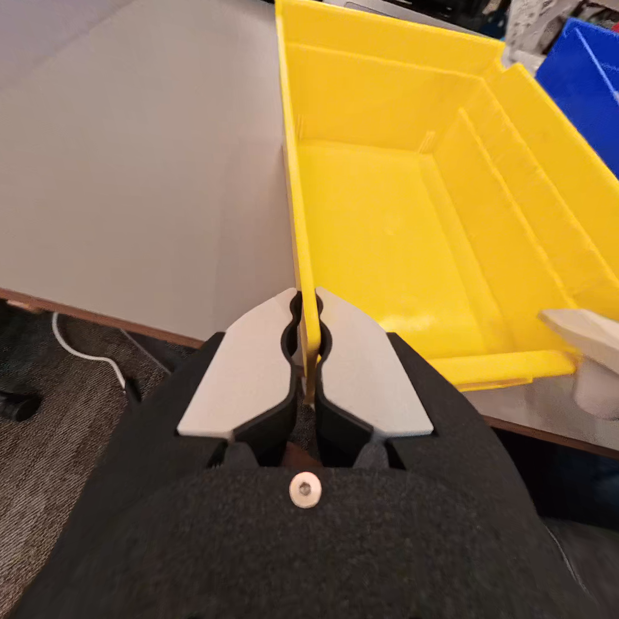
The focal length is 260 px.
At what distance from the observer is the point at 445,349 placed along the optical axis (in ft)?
0.690

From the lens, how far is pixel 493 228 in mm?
239

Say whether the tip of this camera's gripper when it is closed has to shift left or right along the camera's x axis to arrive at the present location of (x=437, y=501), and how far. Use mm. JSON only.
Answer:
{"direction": "right", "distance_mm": 25}

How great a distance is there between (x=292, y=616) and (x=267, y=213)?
0.250 meters

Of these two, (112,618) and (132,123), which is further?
(132,123)

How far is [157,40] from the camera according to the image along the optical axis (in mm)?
335

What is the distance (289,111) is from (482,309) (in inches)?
8.59

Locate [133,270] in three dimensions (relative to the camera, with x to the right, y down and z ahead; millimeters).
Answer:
(-135, -30, 200)

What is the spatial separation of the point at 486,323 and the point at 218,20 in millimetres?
544

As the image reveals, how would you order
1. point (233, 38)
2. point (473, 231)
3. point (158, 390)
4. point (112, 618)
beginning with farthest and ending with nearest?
point (233, 38), point (473, 231), point (158, 390), point (112, 618)

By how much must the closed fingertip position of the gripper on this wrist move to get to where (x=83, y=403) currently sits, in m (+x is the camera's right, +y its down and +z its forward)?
(-0.640, 0.277, 0.594)

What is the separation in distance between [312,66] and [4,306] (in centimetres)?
111.4

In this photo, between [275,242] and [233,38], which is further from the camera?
[233,38]

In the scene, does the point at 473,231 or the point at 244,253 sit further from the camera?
the point at 473,231

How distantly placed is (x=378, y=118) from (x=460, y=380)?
27.4 centimetres

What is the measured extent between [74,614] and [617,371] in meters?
0.224

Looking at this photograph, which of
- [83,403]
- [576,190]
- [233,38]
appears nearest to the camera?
[576,190]

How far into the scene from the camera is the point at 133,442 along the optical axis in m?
0.060

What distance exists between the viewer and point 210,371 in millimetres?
79

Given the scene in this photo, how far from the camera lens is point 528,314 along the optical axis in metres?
0.211

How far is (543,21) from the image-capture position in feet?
1.341

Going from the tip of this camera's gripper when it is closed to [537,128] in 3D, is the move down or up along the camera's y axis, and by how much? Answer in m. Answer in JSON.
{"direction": "up", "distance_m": 0.135}

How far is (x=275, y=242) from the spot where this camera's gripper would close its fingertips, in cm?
10.6

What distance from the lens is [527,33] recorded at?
44.1 cm

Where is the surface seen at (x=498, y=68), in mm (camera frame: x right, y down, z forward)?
(172, -219, 236)

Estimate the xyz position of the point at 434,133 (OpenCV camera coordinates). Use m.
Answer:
(0.141, -0.198, 0.293)

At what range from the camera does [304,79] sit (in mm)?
240
